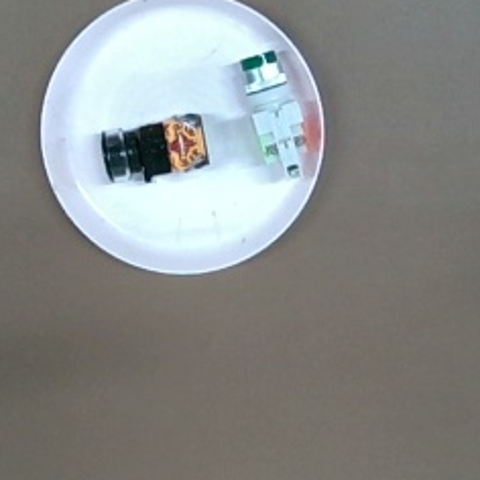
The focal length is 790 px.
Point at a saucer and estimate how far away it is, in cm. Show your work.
Pixel: (167, 49)
Opposite edges: (39, 133), (324, 133)
Apparent size = 324 − 39 = 285 px
Real size ≈ 18.7 cm
Depth = focal length × real size / apparent size = 790 × 18.7 / 285 = 51.8 cm
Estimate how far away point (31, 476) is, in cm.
57.4
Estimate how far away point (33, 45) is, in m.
0.520
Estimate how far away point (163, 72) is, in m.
0.520
